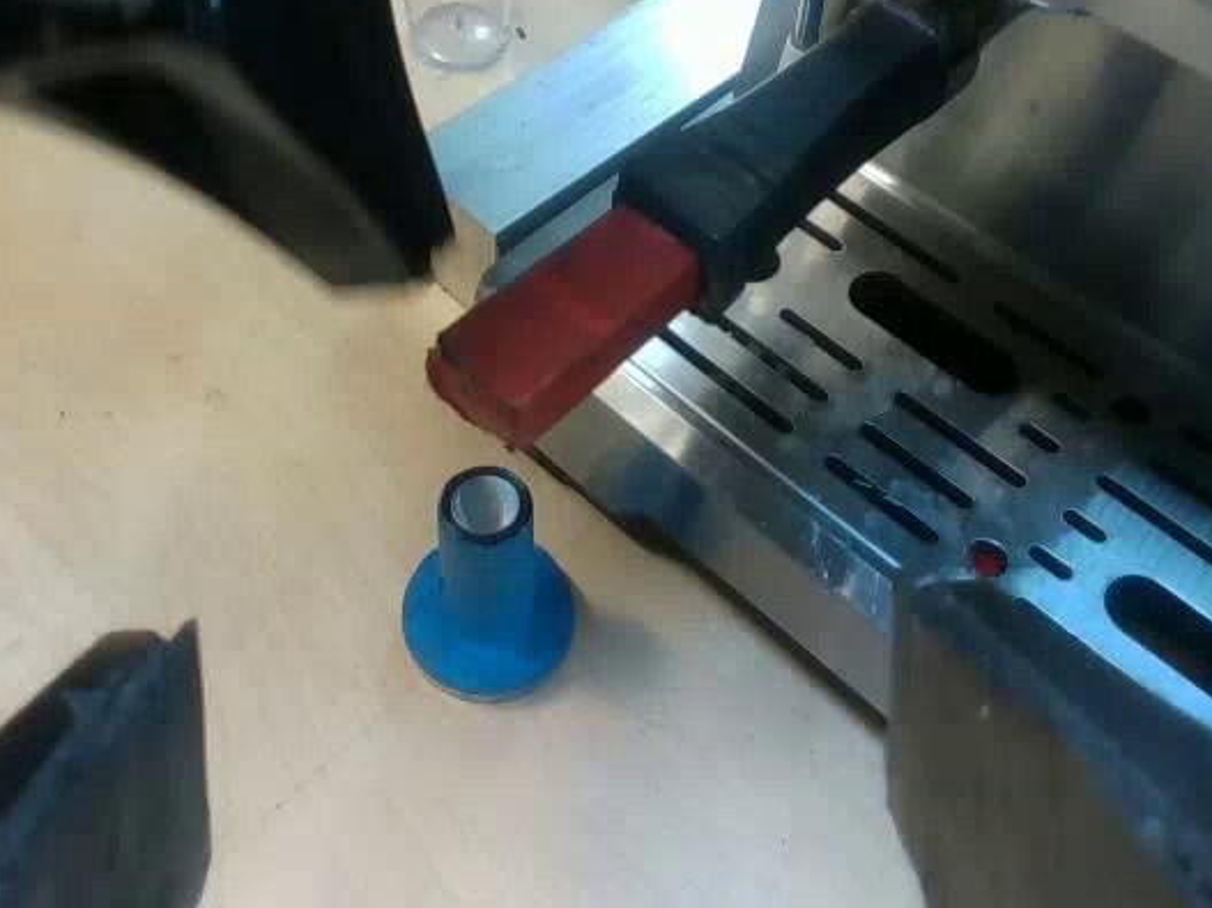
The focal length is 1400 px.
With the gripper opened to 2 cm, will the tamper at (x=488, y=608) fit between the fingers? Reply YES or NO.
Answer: NO
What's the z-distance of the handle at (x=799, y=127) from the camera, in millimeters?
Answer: approximately 261 mm
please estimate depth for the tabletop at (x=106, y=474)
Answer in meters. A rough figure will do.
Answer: approximately 0.45 m
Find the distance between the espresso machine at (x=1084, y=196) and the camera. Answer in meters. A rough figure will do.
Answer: approximately 0.40 m
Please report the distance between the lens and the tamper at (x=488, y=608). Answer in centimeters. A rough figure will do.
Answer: approximately 38 cm
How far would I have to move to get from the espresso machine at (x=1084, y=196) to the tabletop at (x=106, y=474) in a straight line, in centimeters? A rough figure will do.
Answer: approximately 31 cm
